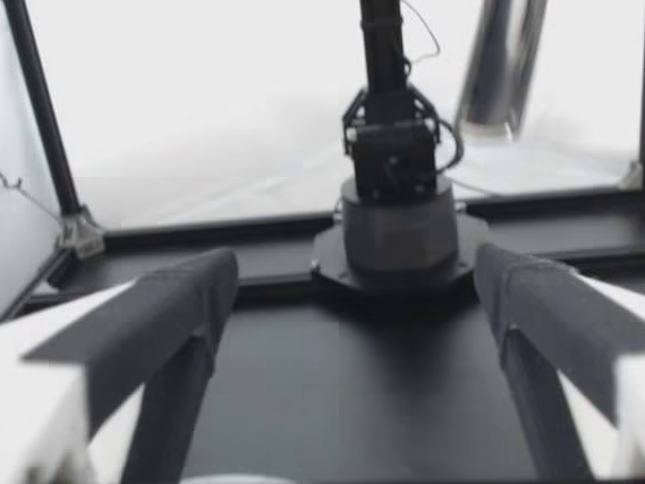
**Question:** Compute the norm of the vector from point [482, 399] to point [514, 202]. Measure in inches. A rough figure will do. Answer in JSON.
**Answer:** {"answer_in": 15}

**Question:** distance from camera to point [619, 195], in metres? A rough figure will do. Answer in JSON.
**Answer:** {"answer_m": 0.86}

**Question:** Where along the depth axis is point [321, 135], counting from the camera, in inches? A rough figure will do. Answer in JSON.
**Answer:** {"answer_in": 42}

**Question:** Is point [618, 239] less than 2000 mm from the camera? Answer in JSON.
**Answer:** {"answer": true}

